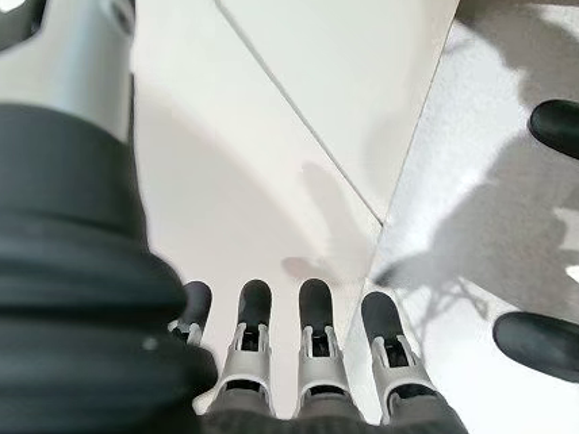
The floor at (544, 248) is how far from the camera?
Close to 581 millimeters.

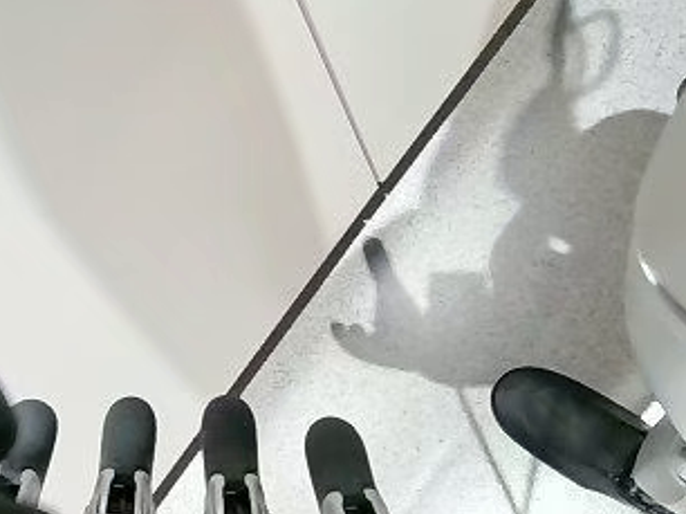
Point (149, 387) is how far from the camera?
Close to 483 millimeters.

